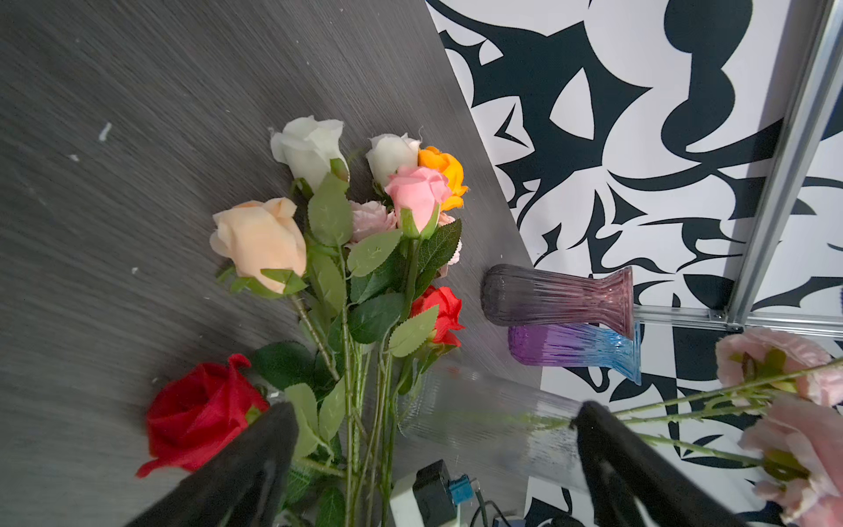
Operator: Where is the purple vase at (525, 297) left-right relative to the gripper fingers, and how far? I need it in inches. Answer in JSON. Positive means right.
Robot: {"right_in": 6.0}
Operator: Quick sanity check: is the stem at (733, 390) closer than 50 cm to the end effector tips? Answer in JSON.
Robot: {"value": true}
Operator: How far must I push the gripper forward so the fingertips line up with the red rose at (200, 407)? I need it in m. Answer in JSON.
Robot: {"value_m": 0.040}
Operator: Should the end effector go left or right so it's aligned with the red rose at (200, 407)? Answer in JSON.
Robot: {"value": "left"}
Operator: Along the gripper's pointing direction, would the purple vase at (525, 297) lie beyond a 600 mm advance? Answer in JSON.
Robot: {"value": false}
